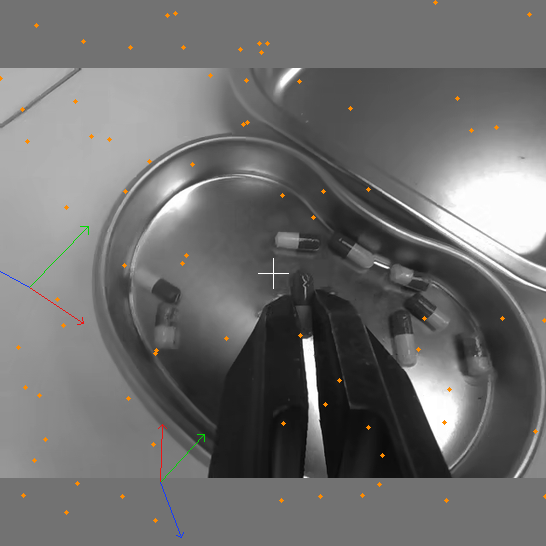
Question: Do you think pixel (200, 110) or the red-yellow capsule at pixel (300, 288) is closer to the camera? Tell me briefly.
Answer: Looks like the red-yellow capsule at pixel (300, 288).

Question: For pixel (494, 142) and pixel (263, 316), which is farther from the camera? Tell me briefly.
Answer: The more distant is pixel (494, 142).

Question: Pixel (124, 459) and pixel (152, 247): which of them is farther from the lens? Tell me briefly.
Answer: My answer is pixel (152, 247).

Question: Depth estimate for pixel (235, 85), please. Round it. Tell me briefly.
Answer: Roughly 15 cm from the viewpoint.

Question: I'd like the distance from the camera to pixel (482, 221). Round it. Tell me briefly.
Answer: It's about 16 cm away.

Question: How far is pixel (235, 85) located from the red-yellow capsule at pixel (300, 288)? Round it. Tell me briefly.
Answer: I get 10 cm.

